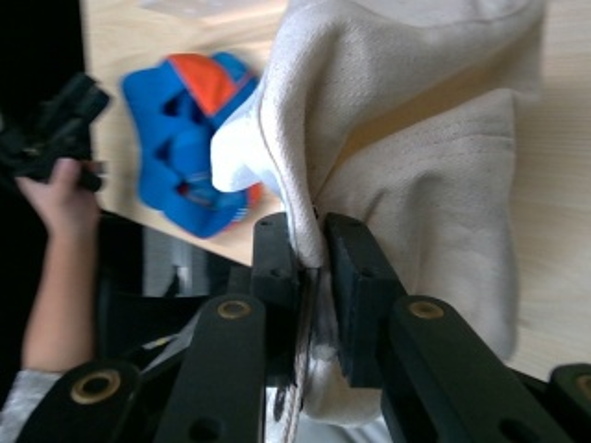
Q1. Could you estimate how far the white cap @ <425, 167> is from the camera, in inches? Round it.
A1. 5 inches

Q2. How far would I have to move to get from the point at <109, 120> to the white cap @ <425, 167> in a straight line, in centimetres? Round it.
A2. 54 centimetres

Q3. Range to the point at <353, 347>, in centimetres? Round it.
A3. 8 centimetres

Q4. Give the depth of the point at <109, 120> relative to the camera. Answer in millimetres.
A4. 562 millimetres

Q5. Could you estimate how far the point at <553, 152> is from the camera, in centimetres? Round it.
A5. 23 centimetres

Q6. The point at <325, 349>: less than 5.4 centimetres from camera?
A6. nope

